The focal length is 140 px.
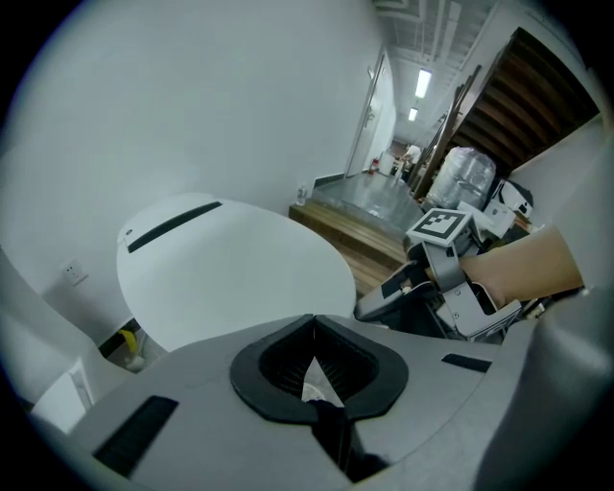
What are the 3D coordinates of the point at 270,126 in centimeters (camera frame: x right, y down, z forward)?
(-21.2, -62.8, 62.5)

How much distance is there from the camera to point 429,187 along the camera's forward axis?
2.208 metres

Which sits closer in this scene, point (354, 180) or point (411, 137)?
point (354, 180)

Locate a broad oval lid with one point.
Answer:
(231, 279)

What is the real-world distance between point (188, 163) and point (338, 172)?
1680mm

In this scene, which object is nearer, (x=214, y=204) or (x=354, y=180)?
(x=214, y=204)

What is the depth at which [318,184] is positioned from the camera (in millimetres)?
1443

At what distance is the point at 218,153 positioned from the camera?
1.613ft

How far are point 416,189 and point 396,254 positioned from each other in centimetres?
234.6

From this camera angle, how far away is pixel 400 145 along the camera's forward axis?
377.2 centimetres

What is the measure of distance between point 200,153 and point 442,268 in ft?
2.424

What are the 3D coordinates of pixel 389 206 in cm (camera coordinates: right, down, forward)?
(91.6, -44.1, 153.4)

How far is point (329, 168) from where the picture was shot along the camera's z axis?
4.847ft

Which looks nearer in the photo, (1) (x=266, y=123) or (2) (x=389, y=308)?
(2) (x=389, y=308)

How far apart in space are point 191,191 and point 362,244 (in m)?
1.054

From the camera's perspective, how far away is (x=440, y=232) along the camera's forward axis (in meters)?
0.131

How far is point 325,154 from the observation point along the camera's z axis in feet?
4.150

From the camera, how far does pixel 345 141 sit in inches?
58.39
